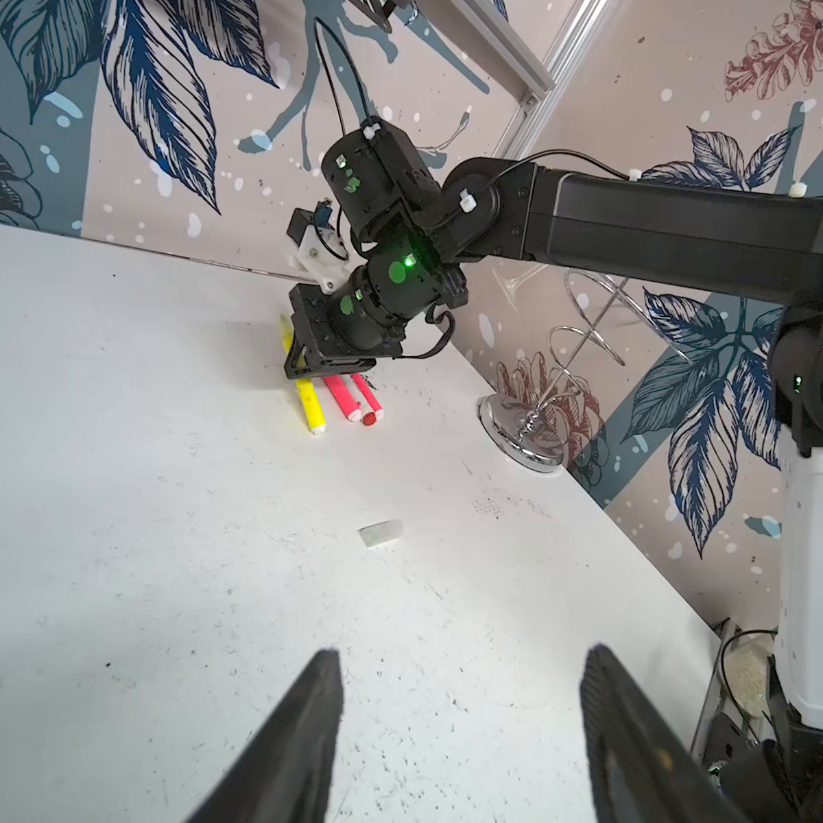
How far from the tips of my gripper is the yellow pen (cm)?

around 40.9 cm

